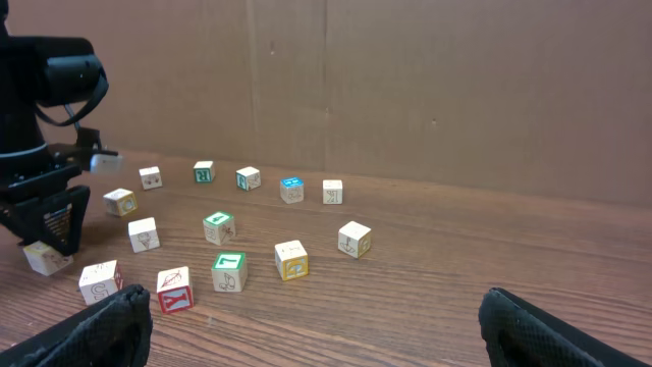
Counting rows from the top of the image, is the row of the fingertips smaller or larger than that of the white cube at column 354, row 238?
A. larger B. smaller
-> A
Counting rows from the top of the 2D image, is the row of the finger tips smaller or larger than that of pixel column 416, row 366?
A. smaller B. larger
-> A
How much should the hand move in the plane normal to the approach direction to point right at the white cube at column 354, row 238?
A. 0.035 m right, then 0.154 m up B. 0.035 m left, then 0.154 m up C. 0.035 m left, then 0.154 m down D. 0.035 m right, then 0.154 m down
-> D
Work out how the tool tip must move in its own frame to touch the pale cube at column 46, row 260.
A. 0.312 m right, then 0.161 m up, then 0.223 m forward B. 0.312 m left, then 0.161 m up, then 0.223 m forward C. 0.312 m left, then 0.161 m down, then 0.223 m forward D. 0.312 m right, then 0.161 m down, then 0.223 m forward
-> C
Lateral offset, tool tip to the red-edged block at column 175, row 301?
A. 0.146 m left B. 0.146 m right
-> A
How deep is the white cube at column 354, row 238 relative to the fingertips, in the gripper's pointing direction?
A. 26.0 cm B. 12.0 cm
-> A
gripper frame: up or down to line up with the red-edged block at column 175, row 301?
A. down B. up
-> A
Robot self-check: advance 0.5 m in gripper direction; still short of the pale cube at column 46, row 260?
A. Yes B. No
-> B
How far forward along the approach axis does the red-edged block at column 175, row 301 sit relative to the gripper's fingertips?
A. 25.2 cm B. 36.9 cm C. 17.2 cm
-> C
